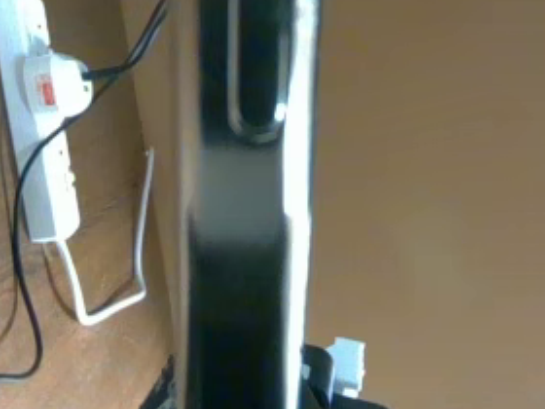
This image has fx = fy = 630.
<question>In this photo, does the surface at (x=481, y=347) lie less than 62 cm from the point the shot was taken from? Write 1 for yes and 0 for no.</question>
<answer>0</answer>
<question>From this vantage point, how far off is the surface at (x=45, y=310)? No need to be exact.</question>
<answer>53 cm.</answer>
<question>Between the surface at (x=88, y=302) and the surface at (x=347, y=316), how far is it? No need to be exact.</question>
<answer>42 cm.</answer>
